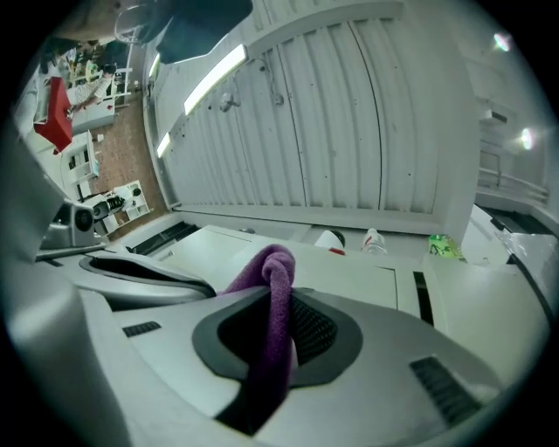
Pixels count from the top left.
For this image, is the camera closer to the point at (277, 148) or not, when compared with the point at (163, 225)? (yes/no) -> Yes.
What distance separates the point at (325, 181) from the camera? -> 4 ft.
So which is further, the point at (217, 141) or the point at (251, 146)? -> The point at (217, 141).
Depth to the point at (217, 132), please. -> 5 ft.
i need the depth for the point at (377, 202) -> 3 ft.
